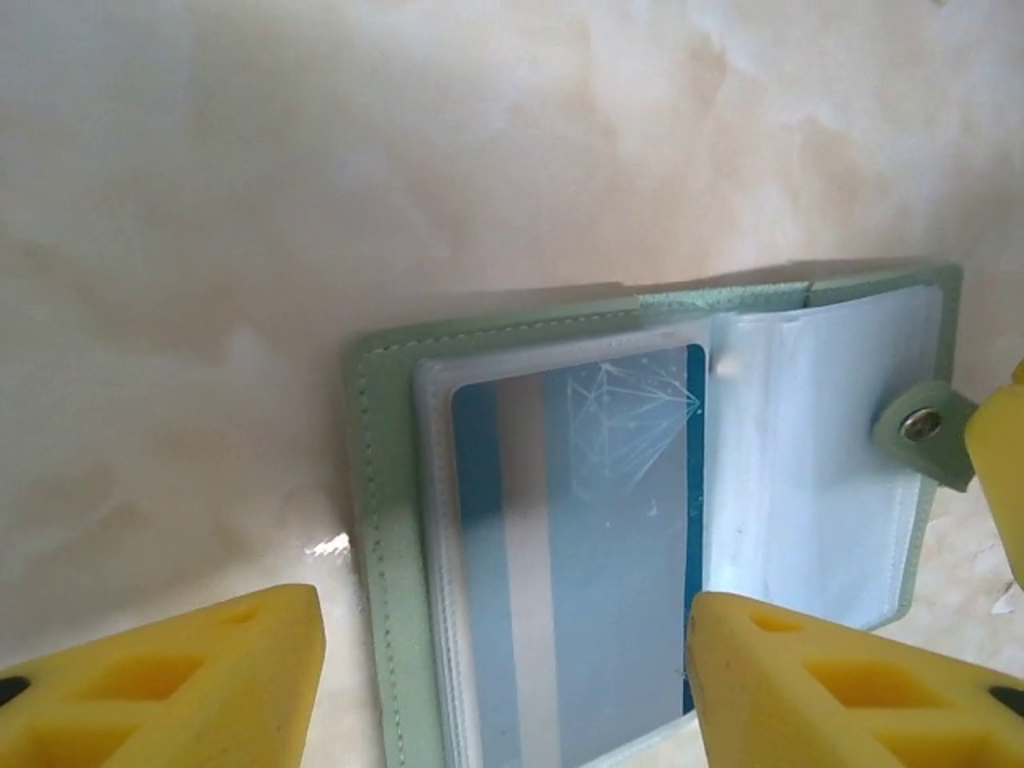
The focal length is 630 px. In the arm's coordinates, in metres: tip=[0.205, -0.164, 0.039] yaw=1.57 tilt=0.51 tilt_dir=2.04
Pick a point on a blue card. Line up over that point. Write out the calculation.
Blue card: pixel (560, 544)
Going straight down, the gripper lands at: (448, 551)
Gap right in the picture: about 0.022 m
Gap up in the picture: about -0.002 m
Picture right, in the arm's axes = (cos(yaw), sin(yaw)) = (cos(1.57), sin(1.57)) = (0.001, 1.000)
Picture up, in the arm's axes = (-sin(yaw), cos(yaw)) = (-1.000, 0.001)
Move = gap right * picture right + gap up * picture up = 0.022 * (0.001, 1.000) + (-0.002) * (-1.000, 0.001) = (0.002, 0.022) m
Target = tip + move = (0.205, -0.164) + (0.002, 0.022) = (0.207, -0.142) m
Length of the move = sqrt(0.002^2 + 0.022^2) = 0.022 m
Lined up to begin with (within 0.02 m)? 0.022 >= 0.02, so no
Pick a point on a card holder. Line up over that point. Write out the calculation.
Card holder: pixel (378, 480)
Going straight down, the gripper lands at: (448, 551)
Gap right in the picture: about -0.012 m
Gap up in the picture: about 0.014 m
Picture right, in the arm's axes = (cos(yaw), sin(yaw)) = (cos(1.57), sin(1.57)) = (0.001, 1.000)
Picture up, in the arm's axes = (-sin(yaw), cos(yaw)) = (-1.000, 0.001)
Move = gap right * picture right + gap up * picture up = -0.012 * (0.001, 1.000) + 0.014 * (-1.000, 0.001) = (-0.014, -0.012) m
Target = tip + move = (0.205, -0.164) + (-0.014, -0.012) = (0.191, -0.176) m
Length of the move = sqrt((-0.014)^2 + (-0.012)^2) = 0.018 m
Lined up to begin with (within 0.02 m)? 0.018 < 0.02, so yes
